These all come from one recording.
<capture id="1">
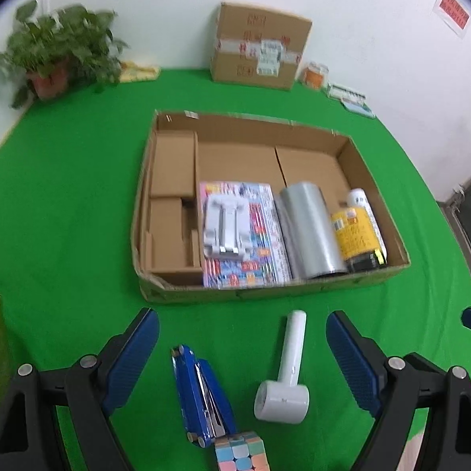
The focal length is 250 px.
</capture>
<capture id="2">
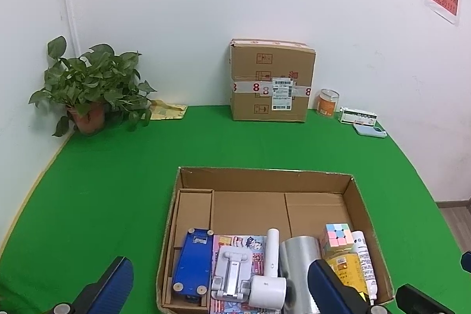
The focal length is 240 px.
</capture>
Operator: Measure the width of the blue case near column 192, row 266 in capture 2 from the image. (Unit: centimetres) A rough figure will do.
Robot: Maybe 7 cm.
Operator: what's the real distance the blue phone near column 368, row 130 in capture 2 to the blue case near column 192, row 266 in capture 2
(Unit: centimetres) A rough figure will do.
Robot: They're about 88 cm apart.
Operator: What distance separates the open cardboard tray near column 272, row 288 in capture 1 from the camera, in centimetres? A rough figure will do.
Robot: I'd estimate 31 cm.
